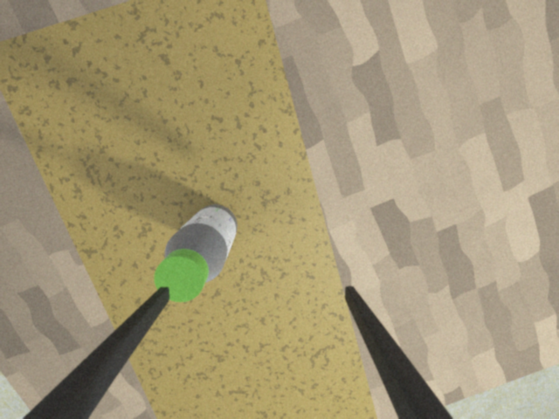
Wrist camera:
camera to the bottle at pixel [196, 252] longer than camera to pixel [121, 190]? no
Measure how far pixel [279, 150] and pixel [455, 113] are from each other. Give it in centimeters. 17.6
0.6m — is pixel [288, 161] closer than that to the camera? yes
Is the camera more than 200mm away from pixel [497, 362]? yes
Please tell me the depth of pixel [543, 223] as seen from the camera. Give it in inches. 12.1
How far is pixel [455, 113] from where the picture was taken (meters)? 0.281
